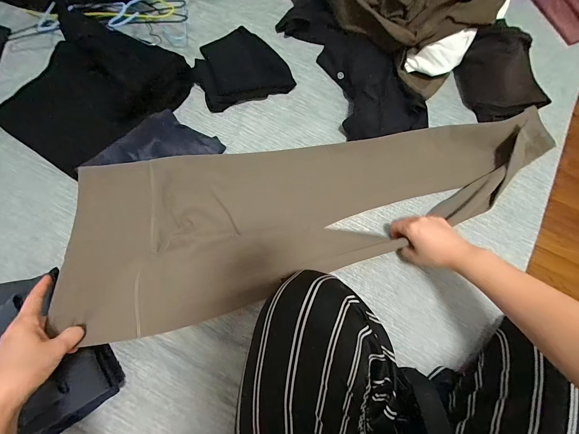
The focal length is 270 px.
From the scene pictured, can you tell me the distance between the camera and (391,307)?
473 mm

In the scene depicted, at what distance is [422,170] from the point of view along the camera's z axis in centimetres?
54.2

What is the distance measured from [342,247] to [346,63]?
1.323 feet

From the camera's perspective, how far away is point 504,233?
1.641 feet

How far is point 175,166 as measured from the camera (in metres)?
0.49

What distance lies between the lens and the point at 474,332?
1.537 feet

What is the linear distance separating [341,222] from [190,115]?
0.38 m

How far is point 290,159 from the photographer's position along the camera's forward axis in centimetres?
51.2

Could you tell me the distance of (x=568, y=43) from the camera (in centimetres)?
60.1

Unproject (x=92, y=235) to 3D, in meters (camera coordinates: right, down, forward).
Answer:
(-0.318, 0.030, 0.431)

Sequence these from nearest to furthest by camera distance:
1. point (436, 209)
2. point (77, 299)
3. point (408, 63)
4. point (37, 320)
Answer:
point (37, 320) < point (77, 299) < point (436, 209) < point (408, 63)

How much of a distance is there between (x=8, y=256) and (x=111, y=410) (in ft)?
1.07

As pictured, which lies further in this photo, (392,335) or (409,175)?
(409,175)

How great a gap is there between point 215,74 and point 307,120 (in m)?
0.22

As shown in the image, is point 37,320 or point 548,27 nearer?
point 37,320

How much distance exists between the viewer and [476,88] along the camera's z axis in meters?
0.56

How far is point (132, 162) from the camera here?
46.1 cm

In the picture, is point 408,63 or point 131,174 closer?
point 131,174

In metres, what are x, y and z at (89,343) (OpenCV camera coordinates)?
(-0.271, 0.171, 0.363)

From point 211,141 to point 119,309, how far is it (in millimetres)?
320

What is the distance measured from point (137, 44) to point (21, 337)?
48.6cm

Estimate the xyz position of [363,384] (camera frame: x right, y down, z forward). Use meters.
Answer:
(0.087, 0.196, 0.314)

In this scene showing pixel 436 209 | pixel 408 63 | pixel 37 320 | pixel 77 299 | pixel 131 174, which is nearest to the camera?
pixel 37 320
